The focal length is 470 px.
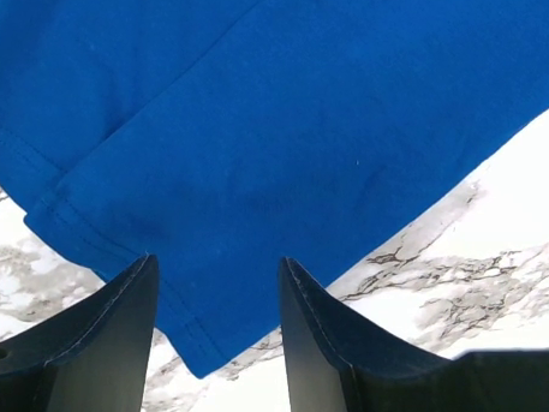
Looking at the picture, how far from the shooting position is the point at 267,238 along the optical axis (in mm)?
232

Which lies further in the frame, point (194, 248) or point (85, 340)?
point (194, 248)

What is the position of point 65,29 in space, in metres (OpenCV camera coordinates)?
(-0.096, -0.081, 0.208)

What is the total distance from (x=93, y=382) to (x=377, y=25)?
0.185 m

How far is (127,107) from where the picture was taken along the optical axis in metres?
0.216

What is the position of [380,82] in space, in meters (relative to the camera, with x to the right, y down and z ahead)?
(0.046, -0.055, 0.212)

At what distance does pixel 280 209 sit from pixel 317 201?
1.8 centimetres

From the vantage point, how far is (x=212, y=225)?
22.9 centimetres

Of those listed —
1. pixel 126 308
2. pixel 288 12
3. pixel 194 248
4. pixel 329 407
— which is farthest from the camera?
pixel 194 248

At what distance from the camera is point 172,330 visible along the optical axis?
0.804 ft

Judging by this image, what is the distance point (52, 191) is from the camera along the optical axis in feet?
0.725

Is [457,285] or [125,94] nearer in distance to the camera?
[125,94]

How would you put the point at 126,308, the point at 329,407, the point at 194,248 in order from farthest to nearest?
1. the point at 194,248
2. the point at 126,308
3. the point at 329,407

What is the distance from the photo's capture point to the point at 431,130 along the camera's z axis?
0.713ft

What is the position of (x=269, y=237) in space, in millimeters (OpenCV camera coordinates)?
(-3, 15, 231)

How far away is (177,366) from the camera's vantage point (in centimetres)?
25.5

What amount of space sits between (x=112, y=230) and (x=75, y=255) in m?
0.024

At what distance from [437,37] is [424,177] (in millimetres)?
61

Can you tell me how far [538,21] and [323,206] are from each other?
0.392ft

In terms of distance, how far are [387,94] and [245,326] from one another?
0.436 feet

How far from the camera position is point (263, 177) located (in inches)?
8.78

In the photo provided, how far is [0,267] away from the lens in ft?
0.791

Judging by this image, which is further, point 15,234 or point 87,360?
point 15,234
